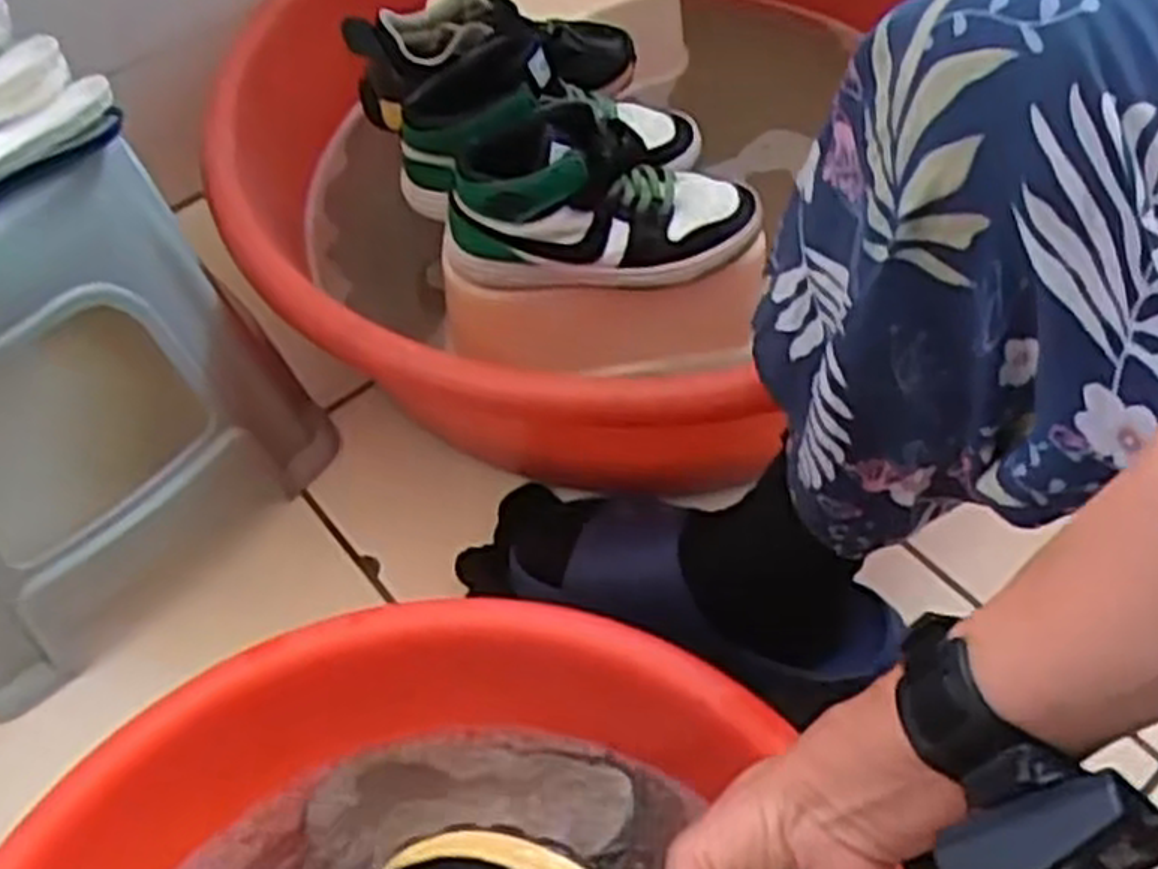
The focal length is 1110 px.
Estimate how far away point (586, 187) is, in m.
0.680
